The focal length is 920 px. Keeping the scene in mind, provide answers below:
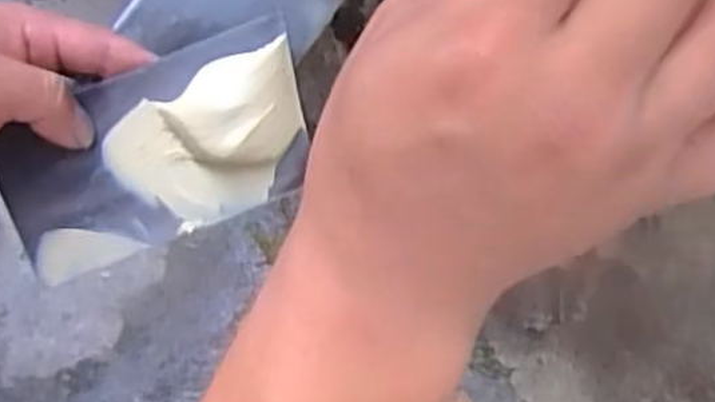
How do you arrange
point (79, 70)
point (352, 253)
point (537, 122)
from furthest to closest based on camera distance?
point (79, 70) → point (352, 253) → point (537, 122)

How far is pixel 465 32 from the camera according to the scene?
191 millimetres

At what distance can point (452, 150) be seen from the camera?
200 millimetres

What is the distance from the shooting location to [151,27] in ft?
1.311

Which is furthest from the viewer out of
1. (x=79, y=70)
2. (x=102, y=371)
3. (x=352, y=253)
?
(x=102, y=371)

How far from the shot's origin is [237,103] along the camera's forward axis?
15.21 inches

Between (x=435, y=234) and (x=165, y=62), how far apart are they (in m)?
0.210

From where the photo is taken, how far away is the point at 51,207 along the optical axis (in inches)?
15.48

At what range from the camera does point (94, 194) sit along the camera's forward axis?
395 millimetres

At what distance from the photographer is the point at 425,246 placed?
0.216 m

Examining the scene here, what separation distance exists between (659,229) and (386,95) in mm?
683

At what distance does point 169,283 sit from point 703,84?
648 millimetres

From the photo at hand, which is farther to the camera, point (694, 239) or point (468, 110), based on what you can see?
point (694, 239)

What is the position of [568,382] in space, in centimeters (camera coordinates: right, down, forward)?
(17.9, 15.4, 77.8)

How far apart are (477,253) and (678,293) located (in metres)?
0.653

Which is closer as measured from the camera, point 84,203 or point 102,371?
point 84,203

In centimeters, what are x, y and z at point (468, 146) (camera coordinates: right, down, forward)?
(2.4, -1.2, 19.9)

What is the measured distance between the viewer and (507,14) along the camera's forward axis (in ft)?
0.618

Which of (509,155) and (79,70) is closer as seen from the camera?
(509,155)

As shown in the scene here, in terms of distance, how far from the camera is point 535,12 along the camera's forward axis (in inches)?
7.51

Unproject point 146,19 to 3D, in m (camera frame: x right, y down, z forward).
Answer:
(-0.092, -0.079, 0.400)

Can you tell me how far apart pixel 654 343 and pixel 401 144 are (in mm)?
656

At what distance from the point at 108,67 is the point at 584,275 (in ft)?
1.754
